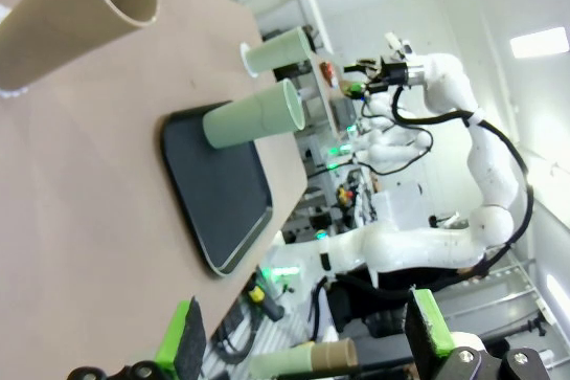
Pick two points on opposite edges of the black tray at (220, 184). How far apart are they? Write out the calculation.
Real size ≈ 26.3 cm
Edge pixels: (192, 108), (246, 251)
Size in the image = √((246 - 192)² + (251 - 108)²) = 153 px
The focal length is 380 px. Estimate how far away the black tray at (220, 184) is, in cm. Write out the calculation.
Depth = focal length × real size / size in the image = 380 × 26.3 / 153 = 65.3 cm
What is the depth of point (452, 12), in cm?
424.4
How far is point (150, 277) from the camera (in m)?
0.42
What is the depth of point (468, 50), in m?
4.24
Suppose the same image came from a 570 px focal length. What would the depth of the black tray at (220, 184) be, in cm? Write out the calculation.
Depth = focal length × real size / size in the image = 570 × 26.3 / 153 = 98.0 cm
